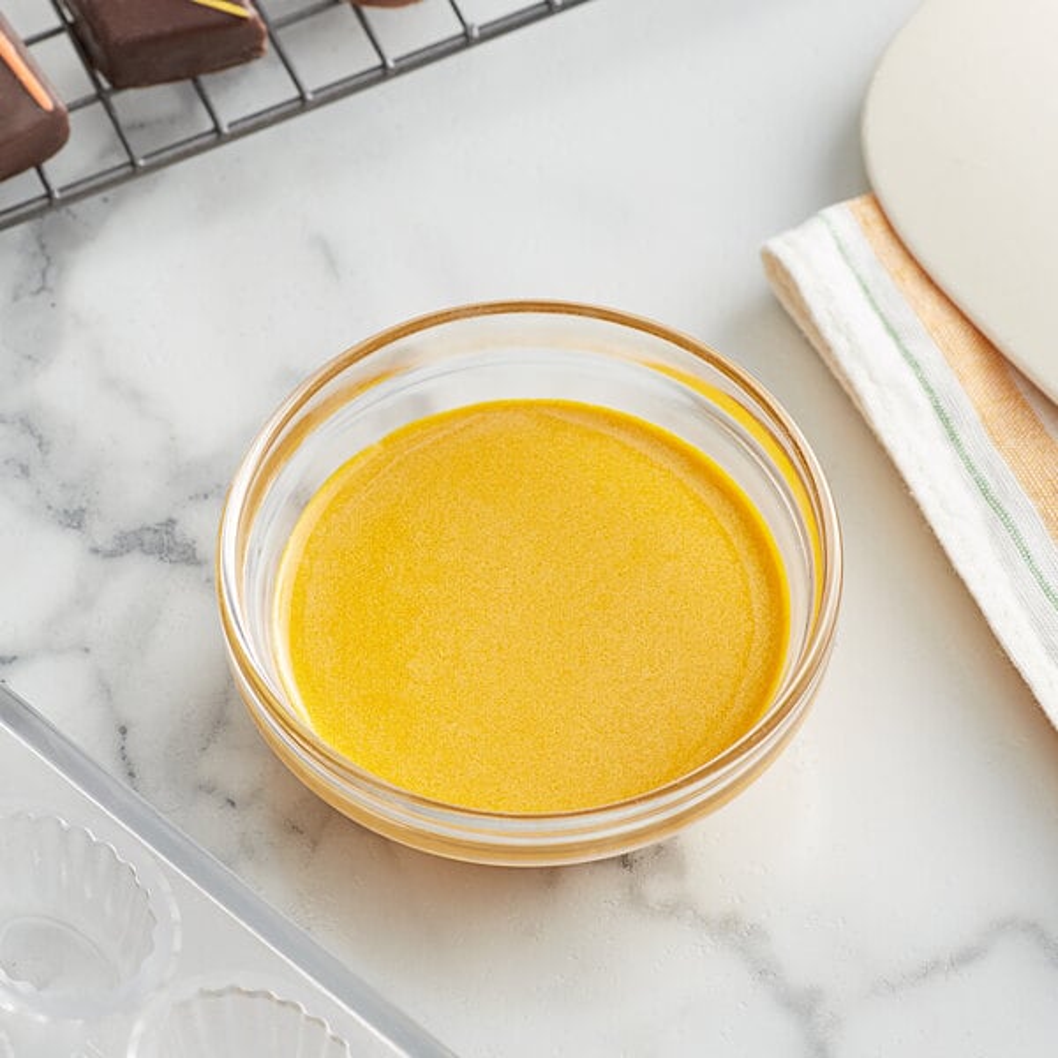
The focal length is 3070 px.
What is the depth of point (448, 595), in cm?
44.8
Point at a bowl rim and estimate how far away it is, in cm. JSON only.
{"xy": [543, 819], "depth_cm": 41.4}
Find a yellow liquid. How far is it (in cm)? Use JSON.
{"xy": [533, 609], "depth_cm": 44.7}
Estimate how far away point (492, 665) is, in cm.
44.2
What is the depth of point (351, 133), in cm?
51.6
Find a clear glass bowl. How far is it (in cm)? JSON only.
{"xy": [482, 376], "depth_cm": 47.4}
